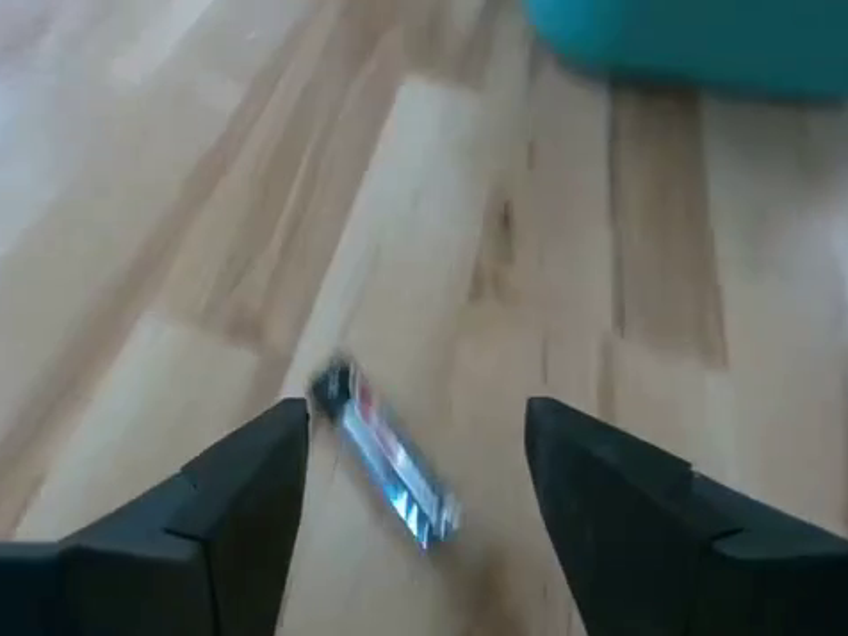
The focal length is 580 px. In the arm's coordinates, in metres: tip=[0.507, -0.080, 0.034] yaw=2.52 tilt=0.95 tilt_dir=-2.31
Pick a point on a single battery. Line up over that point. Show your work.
Single battery: at (387, 458)
Spot straight below the gripper: (387, 492)
Offset right in the image ≈ 0.000 m
Offset up in the image ≈ 0.009 m
Image right, in the arm's axes = (cos(yaw), sin(yaw)) = (cos(2.52), sin(2.52)) = (-0.813, 0.582)
Image up, in the arm's axes = (-sin(yaw), cos(yaw)) = (-0.582, -0.813)
Move = offset right * image right + offset up * image up = 0.000 * (-0.813, 0.582) + 0.009 * (-0.582, -0.813) = (-0.005, -0.007) m
Goal = tip + move = (0.507, -0.080) + (-0.005, -0.007) = (0.502, -0.087) m
Distance to move = sqrt((-0.005)^2 + (-0.007)^2) = 0.009 m
Already lined up (within 0.02 m)? 0.009 < 0.02, so yes
